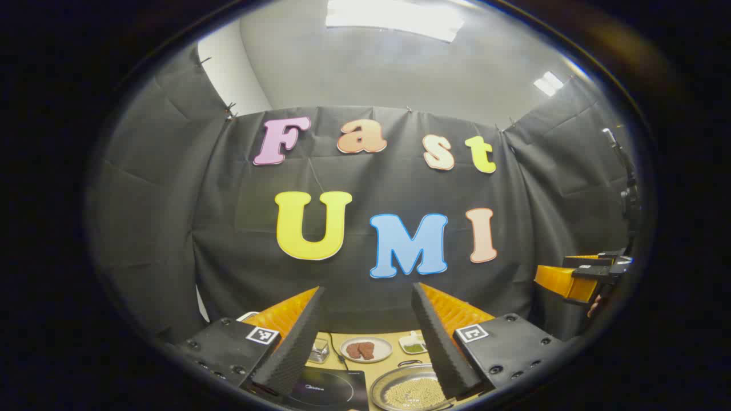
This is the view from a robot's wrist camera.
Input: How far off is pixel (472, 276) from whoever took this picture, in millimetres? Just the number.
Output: 825
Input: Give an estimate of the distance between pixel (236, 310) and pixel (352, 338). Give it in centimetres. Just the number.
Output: 65
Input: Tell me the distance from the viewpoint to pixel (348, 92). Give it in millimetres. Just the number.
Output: 2312
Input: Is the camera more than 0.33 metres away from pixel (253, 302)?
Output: yes
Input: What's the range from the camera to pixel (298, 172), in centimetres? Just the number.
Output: 90
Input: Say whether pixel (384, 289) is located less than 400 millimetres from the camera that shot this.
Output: no
